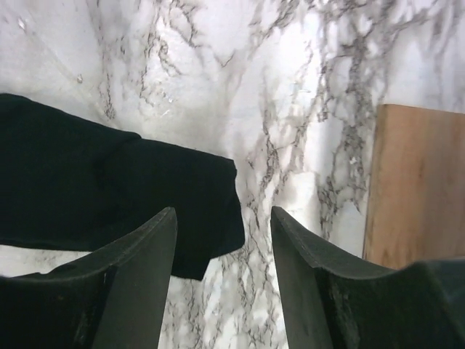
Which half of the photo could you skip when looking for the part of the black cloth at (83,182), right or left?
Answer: right
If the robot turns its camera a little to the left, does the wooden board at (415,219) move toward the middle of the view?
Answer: no
